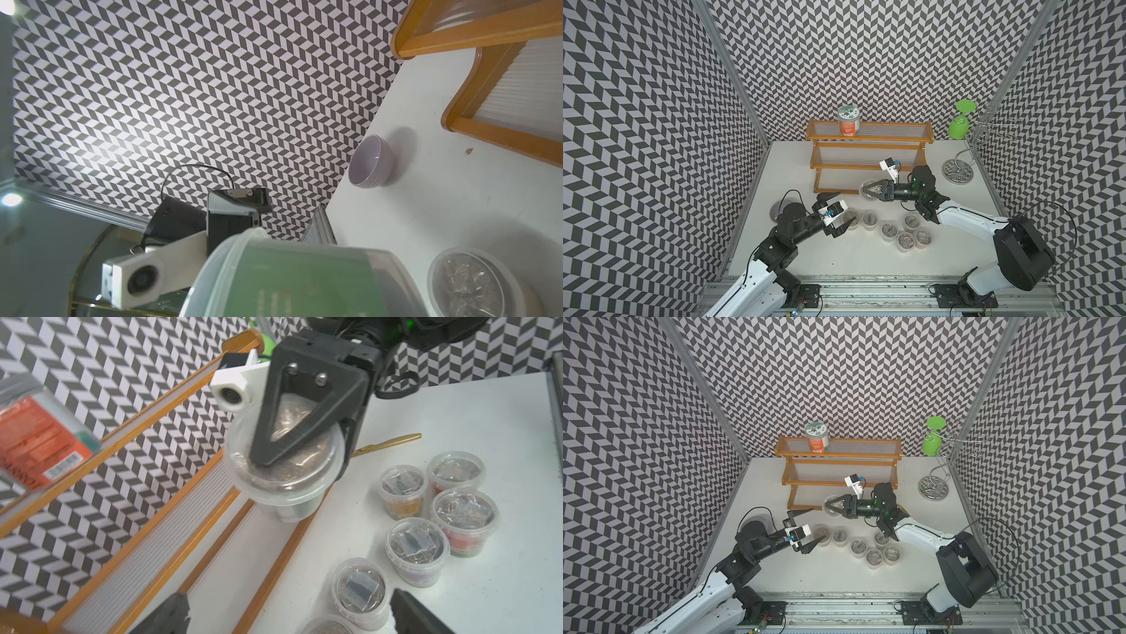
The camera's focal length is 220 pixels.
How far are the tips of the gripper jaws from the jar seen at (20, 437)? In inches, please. 10.9 in in a straight line.
